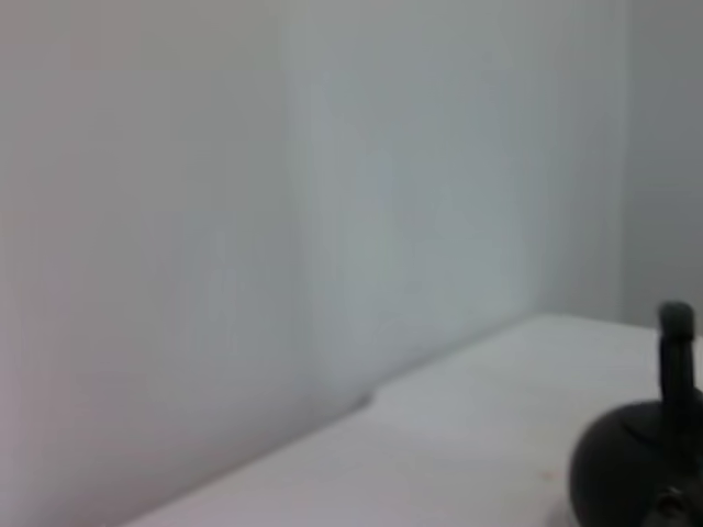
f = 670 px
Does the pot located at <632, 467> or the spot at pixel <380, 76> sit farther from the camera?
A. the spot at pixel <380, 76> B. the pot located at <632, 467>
A. the spot at pixel <380, 76>
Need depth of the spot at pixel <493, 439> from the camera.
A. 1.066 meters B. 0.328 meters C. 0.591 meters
C. 0.591 meters
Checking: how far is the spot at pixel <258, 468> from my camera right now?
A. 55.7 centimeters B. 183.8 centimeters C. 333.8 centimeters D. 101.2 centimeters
A. 55.7 centimeters
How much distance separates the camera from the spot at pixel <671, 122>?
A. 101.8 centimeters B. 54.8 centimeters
A. 101.8 centimeters
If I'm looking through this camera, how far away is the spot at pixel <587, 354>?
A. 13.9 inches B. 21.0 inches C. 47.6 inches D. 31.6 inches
D. 31.6 inches
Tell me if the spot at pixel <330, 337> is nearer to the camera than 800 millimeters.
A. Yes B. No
A. Yes
